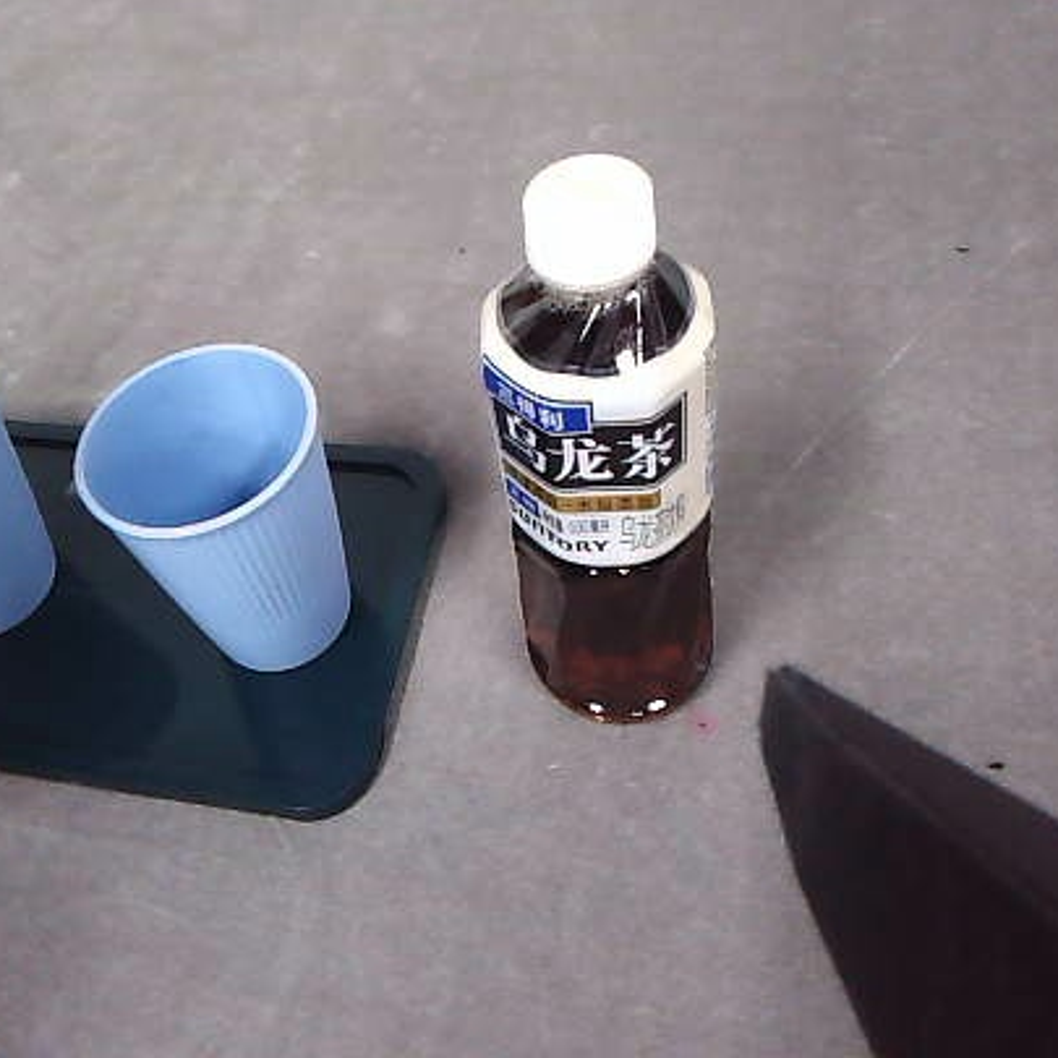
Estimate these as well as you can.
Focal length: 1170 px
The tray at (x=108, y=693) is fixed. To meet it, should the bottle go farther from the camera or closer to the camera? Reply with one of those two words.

Farther.

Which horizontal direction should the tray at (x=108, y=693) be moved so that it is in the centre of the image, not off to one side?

Right.

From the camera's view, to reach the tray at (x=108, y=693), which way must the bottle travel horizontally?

Left.

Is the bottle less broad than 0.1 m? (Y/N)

Y.

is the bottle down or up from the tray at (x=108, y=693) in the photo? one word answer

Up.

